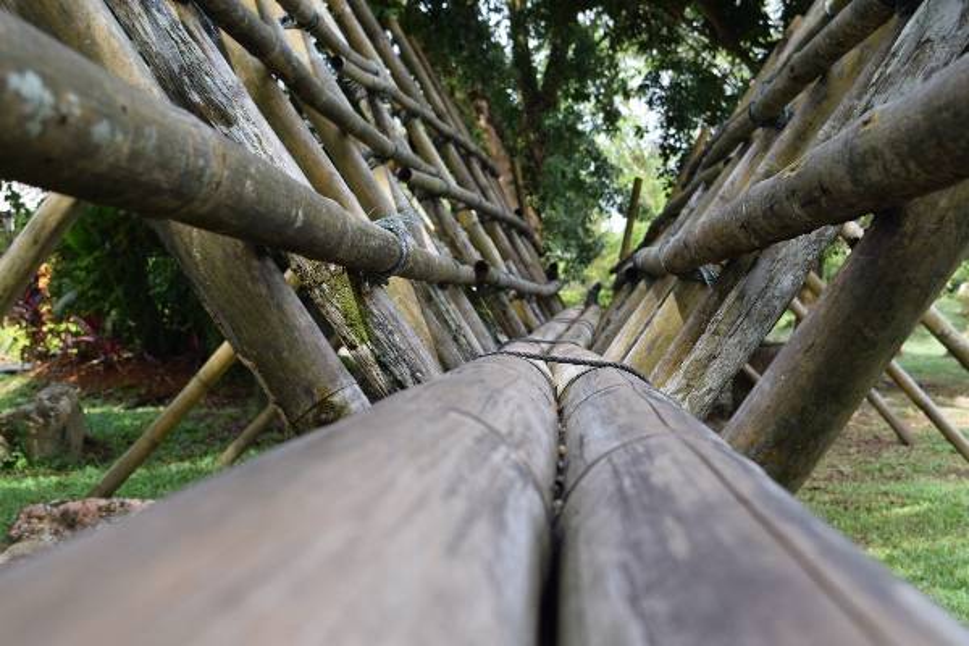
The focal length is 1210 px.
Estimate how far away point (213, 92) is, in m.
2.90
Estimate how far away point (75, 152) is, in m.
2.06
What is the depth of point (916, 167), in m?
2.32
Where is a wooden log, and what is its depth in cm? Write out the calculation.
Position in the image: (758, 283)
Opposite edges: (687, 406), (900, 21)
Size in the image = sqrt((900 - 687)^2 + (406 - 21)^2) = 440 px
Real size: about 111.8 cm
Distance = focal length * real size / size in the image = 1210 * 111.8 / 440 = 307.4 cm
